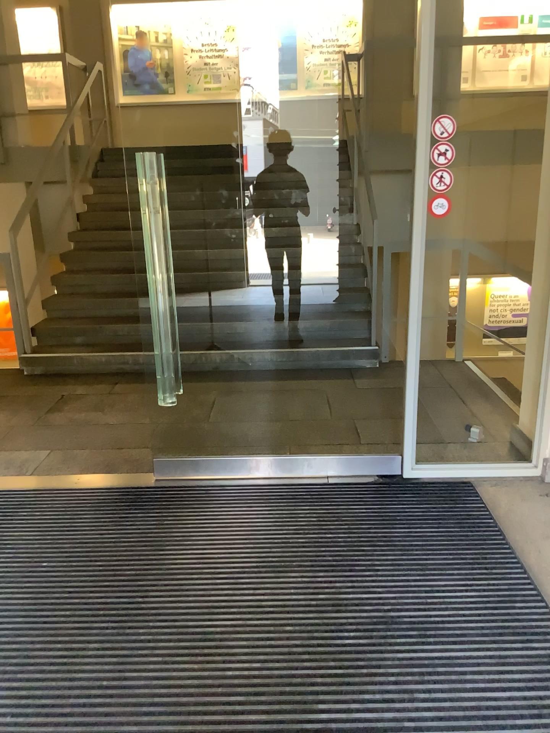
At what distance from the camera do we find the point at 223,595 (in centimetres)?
217

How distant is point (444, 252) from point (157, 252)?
282cm

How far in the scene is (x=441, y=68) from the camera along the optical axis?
8.26 feet

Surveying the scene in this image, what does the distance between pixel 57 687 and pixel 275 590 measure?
2.52ft

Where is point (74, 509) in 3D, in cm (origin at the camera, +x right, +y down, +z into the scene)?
(-91, 69, 277)

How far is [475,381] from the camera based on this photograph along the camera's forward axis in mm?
4359

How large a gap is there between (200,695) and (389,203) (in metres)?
3.67

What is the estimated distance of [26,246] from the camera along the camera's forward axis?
15.3 ft

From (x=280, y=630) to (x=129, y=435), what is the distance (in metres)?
1.83

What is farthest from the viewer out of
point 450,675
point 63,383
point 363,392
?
point 63,383

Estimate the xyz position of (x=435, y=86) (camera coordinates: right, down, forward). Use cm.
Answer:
(67, -113, 253)

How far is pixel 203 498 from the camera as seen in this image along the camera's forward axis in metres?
2.85

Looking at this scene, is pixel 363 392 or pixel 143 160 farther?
pixel 363 392

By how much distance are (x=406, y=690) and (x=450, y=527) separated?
91 cm

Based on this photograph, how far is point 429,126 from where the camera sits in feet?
8.38

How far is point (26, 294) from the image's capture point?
4.70 meters

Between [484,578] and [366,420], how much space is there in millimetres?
1518

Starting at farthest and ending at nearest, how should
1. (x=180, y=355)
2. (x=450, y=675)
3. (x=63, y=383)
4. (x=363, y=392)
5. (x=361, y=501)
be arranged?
(x=180, y=355)
(x=63, y=383)
(x=363, y=392)
(x=361, y=501)
(x=450, y=675)

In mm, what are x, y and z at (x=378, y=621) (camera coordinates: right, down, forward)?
(346, 871, 2018)

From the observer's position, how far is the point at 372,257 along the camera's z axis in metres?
4.63

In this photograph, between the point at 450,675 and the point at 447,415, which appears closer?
the point at 450,675

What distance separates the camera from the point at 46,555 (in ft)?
8.01

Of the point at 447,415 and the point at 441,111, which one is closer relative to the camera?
the point at 441,111
